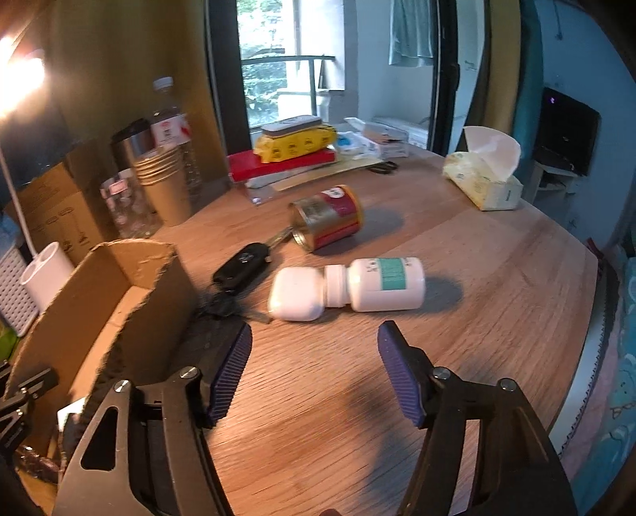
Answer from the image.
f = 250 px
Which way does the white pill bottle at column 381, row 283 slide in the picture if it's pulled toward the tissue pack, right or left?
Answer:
right
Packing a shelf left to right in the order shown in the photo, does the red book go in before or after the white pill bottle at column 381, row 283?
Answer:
before
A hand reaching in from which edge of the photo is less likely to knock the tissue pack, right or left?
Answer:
left
